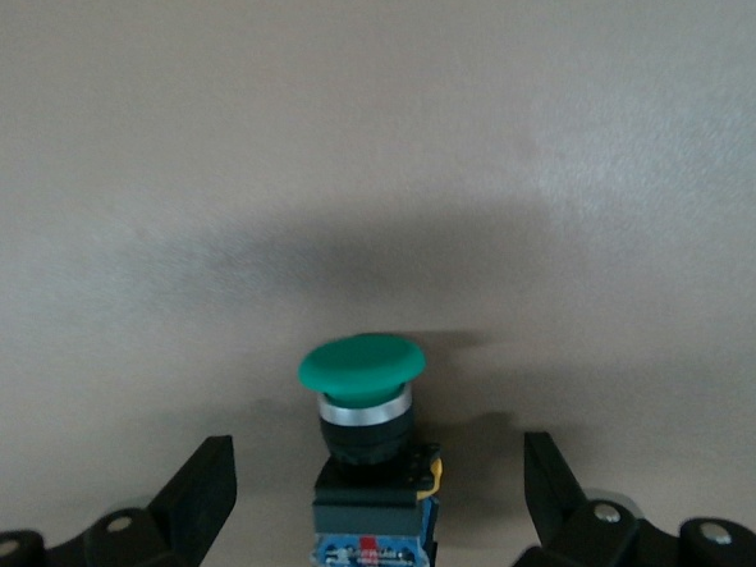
The gripper needs to line up with the green-capped button; what side-to-side move does that take?

0.4 cm left

From the camera, how far is the green-capped button?

14.4 cm

